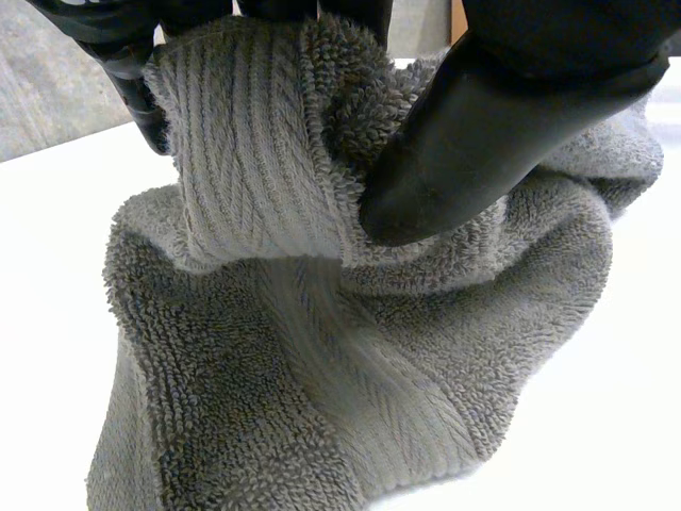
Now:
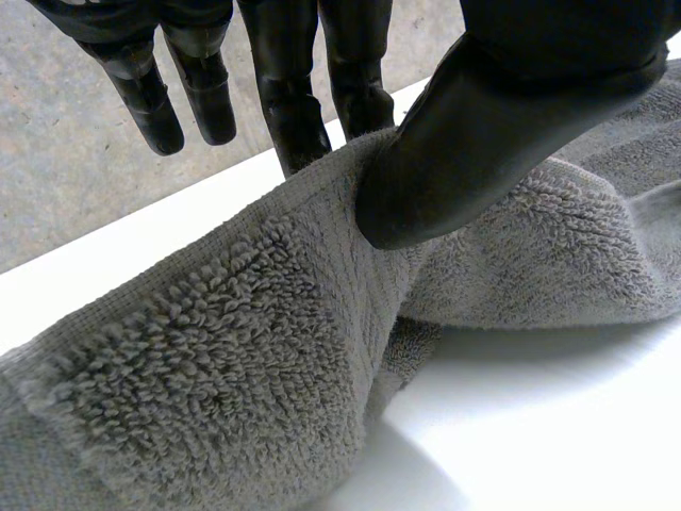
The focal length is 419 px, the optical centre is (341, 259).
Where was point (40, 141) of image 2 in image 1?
out of view
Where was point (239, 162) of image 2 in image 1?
[18, 156]
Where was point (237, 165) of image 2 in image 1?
[14, 160]
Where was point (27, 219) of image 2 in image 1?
out of view
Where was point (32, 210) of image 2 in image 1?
out of view
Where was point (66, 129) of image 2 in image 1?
out of view
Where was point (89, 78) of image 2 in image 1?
out of view
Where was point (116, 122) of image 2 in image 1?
out of view
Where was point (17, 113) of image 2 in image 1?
out of view
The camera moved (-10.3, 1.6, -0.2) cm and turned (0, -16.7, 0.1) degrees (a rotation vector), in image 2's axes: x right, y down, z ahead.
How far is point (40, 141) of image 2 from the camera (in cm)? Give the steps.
In image 1: out of view, so can't triangulate
Depth by eye ≈ 55.3 cm
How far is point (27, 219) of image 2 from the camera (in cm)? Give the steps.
In image 1: out of view, so can't triangulate
Depth by eye ≈ 56.9 cm
